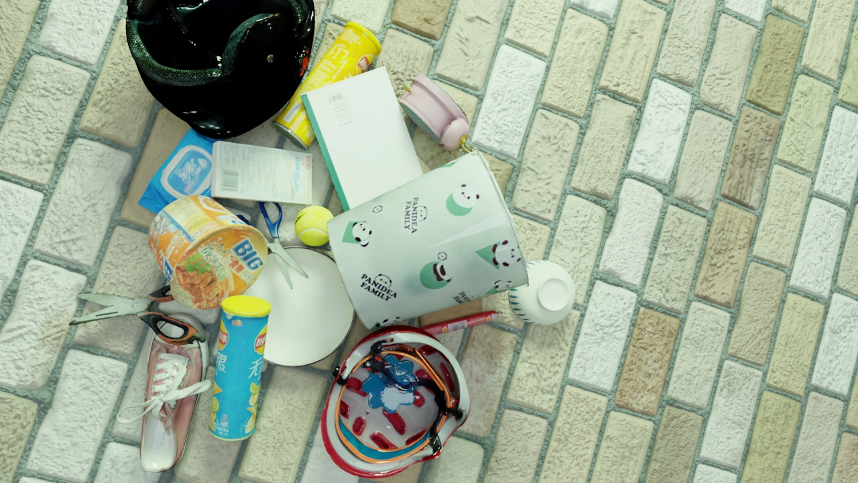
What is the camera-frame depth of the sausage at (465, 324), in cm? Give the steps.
Opposite edges: (425, 331), (498, 314)
Real size across the view: about 12.8 cm
Size in the image = sqrt((498 - 425)^2 + (331 - 314)^2) = 75 px
Focal length: about 620 px
Depth = focal length * real size / size in the image = 620 * 12.8 / 75 = 105.8 cm
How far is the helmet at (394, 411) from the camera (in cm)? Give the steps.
Opposite edges: (393, 325), (392, 476)
Real size across the view: about 23.8 cm
Size in the image = sqrt((393 - 392)^2 + (476 - 325)^2) = 151 px
Depth = focal length * real size / size in the image = 620 * 23.8 / 151 = 97.7 cm
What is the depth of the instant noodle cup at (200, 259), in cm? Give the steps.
Opposite edges: (149, 247), (268, 247)
Real size across the view: about 17.5 cm
Size in the image = 268 - 149 = 119 px
Depth = focal length * real size / size in the image = 620 * 17.5 / 119 = 91.2 cm
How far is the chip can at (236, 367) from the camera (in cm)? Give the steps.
Opposite edges: (247, 295), (230, 441)
Real size across the view: about 22.0 cm
Size in the image = sqrt((247 - 230)^2 + (441 - 295)^2) = 147 px
Depth = focal length * real size / size in the image = 620 * 22.0 / 147 = 92.8 cm
